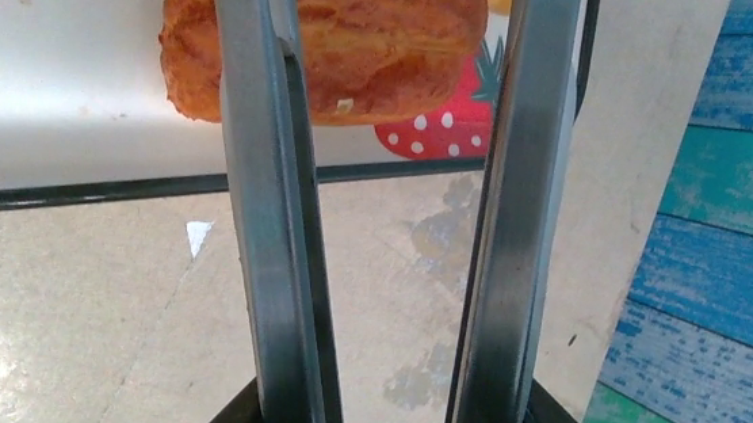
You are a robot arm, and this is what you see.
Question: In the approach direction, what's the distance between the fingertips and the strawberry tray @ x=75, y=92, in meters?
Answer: 0.084 meters

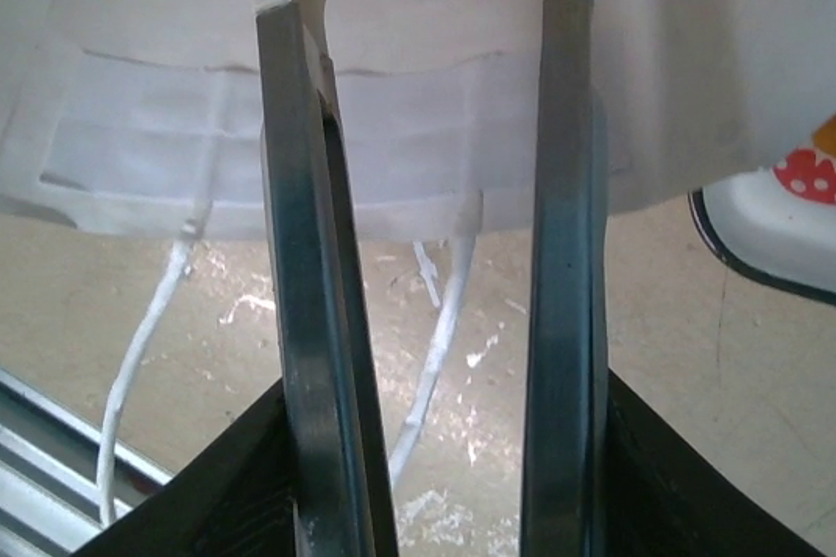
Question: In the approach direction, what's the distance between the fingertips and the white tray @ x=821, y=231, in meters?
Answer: 0.148 meters

